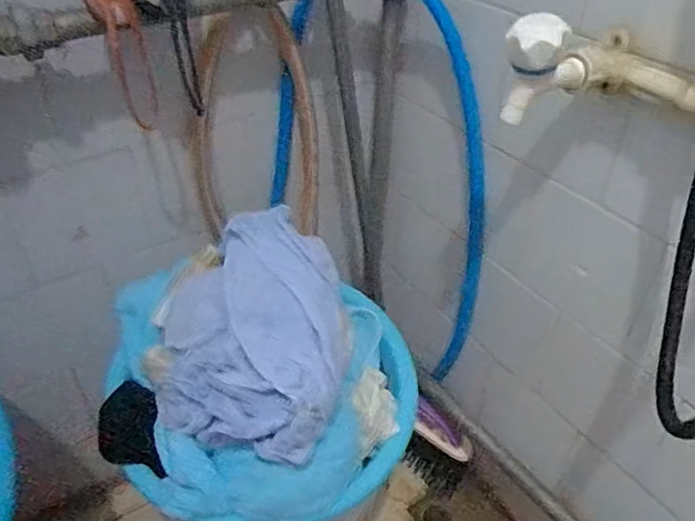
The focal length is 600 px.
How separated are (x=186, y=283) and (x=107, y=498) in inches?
20.02

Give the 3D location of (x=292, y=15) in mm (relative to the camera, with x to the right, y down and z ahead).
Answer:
(-65, -292, 711)

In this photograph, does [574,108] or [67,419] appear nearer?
[574,108]

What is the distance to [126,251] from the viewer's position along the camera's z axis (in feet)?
2.583

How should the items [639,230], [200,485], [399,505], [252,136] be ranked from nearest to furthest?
[200,485]
[639,230]
[252,136]
[399,505]

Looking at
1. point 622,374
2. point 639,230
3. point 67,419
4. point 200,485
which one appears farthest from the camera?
point 67,419

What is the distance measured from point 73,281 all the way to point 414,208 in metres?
0.493

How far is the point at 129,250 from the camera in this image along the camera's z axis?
787 millimetres

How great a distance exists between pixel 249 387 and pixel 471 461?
1.905ft

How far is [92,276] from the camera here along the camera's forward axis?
78.7 centimetres

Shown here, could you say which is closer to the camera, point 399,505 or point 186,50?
point 186,50

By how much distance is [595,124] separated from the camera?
59.5 centimetres

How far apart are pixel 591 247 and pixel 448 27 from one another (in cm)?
28.5

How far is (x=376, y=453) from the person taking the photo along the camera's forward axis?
628 millimetres

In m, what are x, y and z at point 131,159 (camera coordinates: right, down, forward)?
(-0.257, -0.121, 0.697)

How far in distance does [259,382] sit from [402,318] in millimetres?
513

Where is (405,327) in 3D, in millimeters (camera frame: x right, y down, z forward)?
(95, 112, 1006)

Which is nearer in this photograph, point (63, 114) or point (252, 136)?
point (63, 114)

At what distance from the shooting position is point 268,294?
1.847 feet

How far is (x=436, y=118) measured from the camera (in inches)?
32.36

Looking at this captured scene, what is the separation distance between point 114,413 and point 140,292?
155mm

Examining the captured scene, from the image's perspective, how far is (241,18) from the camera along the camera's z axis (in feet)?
2.196

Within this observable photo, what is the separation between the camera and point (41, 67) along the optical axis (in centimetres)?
55.7
